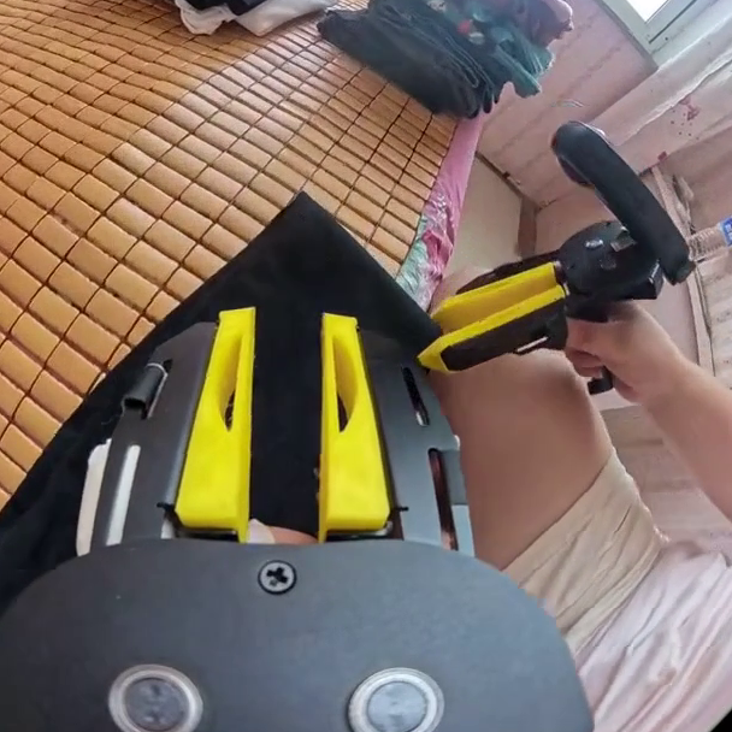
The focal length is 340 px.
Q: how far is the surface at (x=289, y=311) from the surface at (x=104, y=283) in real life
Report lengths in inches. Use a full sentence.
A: The straight-line distance between the surface at (x=104, y=283) and the surface at (x=289, y=311) is 5.7 inches.
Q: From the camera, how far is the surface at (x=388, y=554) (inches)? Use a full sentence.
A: Along the camera's viewing axis, the surface at (x=388, y=554) is 2.2 inches out.
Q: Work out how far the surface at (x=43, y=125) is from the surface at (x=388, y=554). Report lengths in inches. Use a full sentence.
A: Going straight from the surface at (x=43, y=125) to the surface at (x=388, y=554) covers 15.2 inches.
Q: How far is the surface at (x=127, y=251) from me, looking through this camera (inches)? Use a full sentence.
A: The surface at (x=127, y=251) is at a depth of 7.8 inches.
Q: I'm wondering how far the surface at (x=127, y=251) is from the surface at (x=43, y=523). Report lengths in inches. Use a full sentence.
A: The vector from the surface at (x=43, y=523) to the surface at (x=127, y=251) has a length of 8.4 inches.
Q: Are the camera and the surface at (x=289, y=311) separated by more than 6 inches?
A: Yes.
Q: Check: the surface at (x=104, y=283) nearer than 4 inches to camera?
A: No.
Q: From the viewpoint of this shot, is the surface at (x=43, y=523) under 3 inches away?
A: No.
